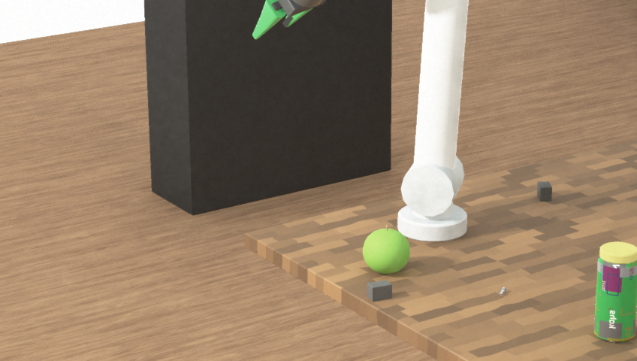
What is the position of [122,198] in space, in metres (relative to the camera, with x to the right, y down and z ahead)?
(-0.632, 0.057, 5.396)

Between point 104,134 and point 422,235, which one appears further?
point 104,134

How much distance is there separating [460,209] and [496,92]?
11.410 ft

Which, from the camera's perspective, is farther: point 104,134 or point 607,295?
point 104,134

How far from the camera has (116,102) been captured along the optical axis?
640.7 centimetres

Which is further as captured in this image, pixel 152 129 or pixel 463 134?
pixel 463 134

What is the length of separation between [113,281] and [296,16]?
6.235 feet

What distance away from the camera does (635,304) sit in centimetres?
260.1

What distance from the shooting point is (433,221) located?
3.021m

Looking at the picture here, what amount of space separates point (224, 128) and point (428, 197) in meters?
2.275

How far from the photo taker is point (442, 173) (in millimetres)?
2979

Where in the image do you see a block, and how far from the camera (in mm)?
[544, 191], 3210 mm

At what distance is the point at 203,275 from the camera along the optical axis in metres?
4.780

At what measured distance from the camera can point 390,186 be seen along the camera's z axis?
5481mm

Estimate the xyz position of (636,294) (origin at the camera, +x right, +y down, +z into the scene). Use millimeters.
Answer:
(492, 176, 2595)

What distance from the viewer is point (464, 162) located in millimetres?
5707

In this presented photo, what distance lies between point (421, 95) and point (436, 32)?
0.400 feet

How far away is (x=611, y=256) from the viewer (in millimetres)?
2564
